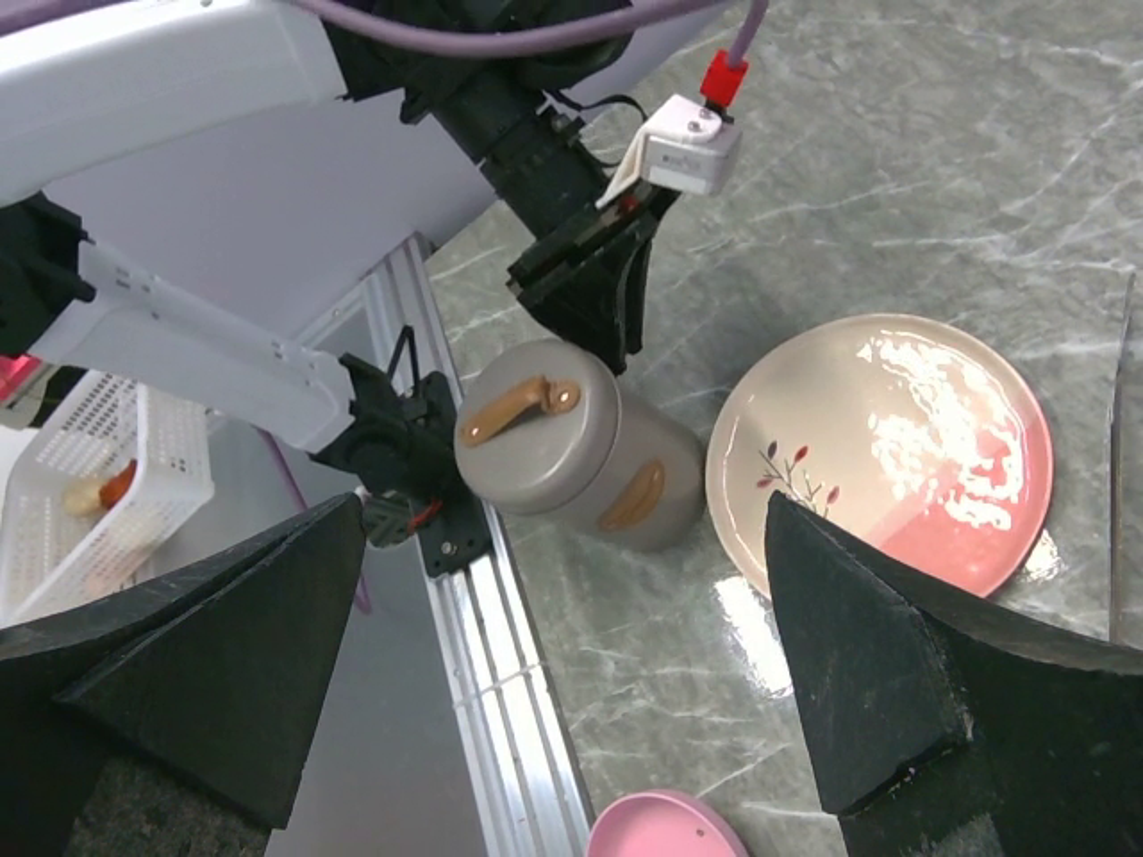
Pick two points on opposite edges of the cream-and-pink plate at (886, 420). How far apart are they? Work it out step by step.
Actual size ≈ 20.7 cm
Edge pixels: (710, 453), (1051, 456)
Apparent size = √((1051 − 710)² + (456 − 453)²) = 341 px
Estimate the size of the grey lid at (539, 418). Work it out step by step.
Actual size ≈ 10.2 cm
Edge pixels: (497, 504), (576, 346)
Apparent size = √((576 − 497)² + (504 − 346)²) = 177 px
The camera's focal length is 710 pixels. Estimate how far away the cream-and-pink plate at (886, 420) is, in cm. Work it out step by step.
Distance from the camera = focal length × actual size ÷ apparent size = 710 × 20.7 ÷ 341 = 43.1 cm
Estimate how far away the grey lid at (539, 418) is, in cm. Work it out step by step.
Distance from the camera = focal length × actual size ÷ apparent size = 710 × 10.2 ÷ 177 = 40.9 cm
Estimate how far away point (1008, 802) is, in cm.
6.5
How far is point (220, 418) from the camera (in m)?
0.888
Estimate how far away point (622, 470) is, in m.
0.414
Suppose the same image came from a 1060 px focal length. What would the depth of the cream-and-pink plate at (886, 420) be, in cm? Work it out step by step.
Distance from the camera = focal length × actual size ÷ apparent size = 1060 × 20.7 ÷ 341 = 64.3 cm
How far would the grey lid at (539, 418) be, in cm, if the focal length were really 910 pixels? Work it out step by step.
Distance from the camera = focal length × actual size ÷ apparent size = 910 × 10.2 ÷ 177 = 52.4 cm
